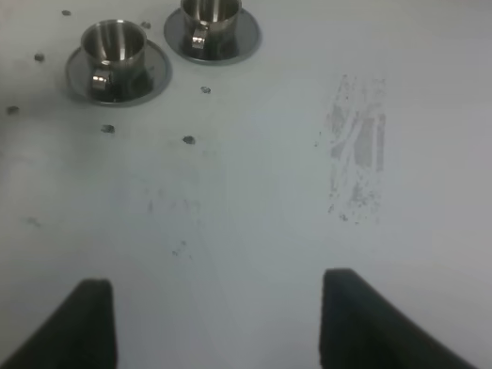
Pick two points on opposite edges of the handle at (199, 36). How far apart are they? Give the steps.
True size ≈ 2.2 cm
Endpoints: (196, 48), (202, 26)
Size in the image = √((202 − 196)² + (48 − 26)²) = 23 px
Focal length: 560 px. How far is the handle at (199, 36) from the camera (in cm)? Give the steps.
Distance = focal length × true size / size in the image = 560 × 2.2 / 23 = 53.6 cm
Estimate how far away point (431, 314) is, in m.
0.375
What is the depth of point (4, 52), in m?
0.547
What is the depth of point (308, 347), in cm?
36.0
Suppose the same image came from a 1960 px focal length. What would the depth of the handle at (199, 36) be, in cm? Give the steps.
Distance = focal length × true size / size in the image = 1960 × 2.2 / 23 = 187.5 cm
